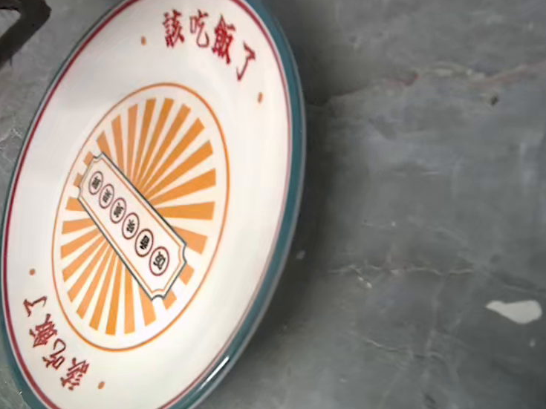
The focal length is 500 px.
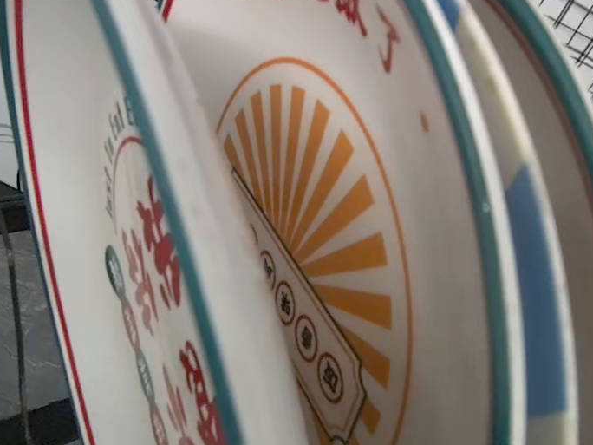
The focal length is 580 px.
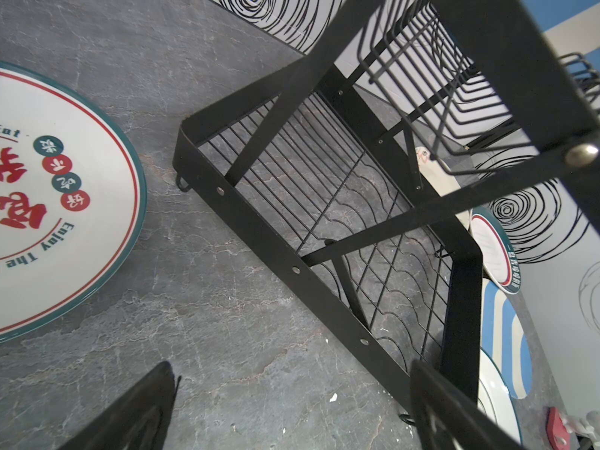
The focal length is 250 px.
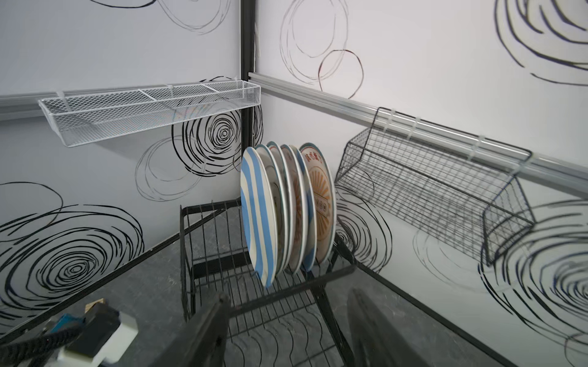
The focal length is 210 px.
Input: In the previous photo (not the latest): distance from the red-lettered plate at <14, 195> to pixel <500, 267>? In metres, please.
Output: about 0.805 m
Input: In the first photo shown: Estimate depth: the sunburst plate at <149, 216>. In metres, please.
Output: about 0.229 m
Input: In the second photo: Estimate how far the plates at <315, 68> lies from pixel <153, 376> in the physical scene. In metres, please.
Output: about 0.101 m
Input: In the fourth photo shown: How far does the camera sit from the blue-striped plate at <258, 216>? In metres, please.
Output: about 0.286 m
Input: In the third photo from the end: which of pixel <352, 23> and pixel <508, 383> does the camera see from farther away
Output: pixel <352, 23>
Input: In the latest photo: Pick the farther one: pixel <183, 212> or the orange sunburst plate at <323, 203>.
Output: pixel <183, 212>
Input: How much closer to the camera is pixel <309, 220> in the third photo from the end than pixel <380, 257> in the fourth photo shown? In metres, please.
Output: 0.484 m
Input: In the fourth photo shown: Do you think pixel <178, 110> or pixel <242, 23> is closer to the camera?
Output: pixel <178, 110>
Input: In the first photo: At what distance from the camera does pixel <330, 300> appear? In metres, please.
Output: about 0.173 m
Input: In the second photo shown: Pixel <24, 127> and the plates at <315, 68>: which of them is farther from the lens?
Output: pixel <24, 127>
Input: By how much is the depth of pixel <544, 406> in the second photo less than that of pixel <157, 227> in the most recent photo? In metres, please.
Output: 0.550 m
